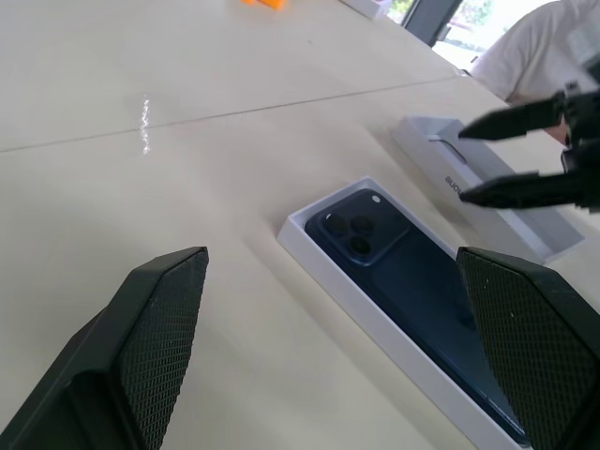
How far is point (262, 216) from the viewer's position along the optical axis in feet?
0.715

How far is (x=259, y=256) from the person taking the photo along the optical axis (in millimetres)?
198

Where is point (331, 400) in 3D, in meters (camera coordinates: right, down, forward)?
(0.014, 0.076, 0.161)

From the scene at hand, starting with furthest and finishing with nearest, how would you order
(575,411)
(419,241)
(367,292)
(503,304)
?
(419,241) > (367,292) > (503,304) > (575,411)

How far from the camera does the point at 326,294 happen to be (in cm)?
20.0

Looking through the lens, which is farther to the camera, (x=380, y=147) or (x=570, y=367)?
(x=380, y=147)

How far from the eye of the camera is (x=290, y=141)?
0.280 metres

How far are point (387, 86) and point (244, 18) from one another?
182 millimetres

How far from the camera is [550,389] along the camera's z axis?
0.214 feet

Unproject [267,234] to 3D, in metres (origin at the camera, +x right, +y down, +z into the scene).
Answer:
(-0.018, 0.004, 0.211)

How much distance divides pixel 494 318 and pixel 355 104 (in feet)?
1.051

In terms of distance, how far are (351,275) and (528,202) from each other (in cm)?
14.2

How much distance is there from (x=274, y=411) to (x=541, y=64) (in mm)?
1201

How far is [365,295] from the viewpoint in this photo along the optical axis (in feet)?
0.618

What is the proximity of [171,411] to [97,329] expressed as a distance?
2.5 cm

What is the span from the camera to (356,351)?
184mm

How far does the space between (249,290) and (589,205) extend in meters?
0.217

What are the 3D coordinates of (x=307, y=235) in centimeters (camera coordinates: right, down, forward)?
(0.4, 0.4, 20.1)

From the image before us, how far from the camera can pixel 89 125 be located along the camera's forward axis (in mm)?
209

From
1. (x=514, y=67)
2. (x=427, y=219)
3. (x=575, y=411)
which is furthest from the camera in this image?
(x=514, y=67)

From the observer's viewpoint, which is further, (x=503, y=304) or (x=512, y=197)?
(x=512, y=197)

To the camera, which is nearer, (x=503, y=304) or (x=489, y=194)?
(x=503, y=304)

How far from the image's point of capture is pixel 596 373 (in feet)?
0.186
